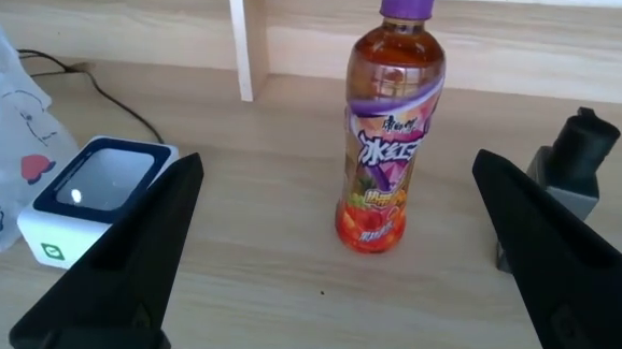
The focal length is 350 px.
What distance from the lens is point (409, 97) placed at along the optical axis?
20.0 cm

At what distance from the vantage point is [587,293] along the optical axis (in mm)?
73

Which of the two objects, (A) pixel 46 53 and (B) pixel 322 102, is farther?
(A) pixel 46 53

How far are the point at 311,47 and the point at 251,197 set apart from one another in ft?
0.978

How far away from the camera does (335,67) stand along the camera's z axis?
576mm

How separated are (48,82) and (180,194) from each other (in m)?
0.637

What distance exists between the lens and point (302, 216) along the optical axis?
13.99 inches

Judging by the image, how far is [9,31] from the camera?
2.113ft

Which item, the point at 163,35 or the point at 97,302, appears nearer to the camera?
the point at 97,302

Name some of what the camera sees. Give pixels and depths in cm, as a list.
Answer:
- bottle (390,124): 21.4 cm
- scanner (95,199): 28.8 cm

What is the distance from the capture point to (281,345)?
257 mm

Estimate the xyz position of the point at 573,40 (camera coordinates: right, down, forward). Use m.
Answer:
(0.370, -0.190, 0.491)

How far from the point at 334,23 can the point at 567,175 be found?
0.391m

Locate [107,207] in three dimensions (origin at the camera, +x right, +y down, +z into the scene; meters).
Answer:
(-0.162, 0.027, 0.281)

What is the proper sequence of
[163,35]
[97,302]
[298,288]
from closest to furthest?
[97,302]
[298,288]
[163,35]

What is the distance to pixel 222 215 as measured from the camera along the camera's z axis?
356mm

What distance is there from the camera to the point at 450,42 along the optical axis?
517 millimetres

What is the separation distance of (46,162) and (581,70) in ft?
2.287
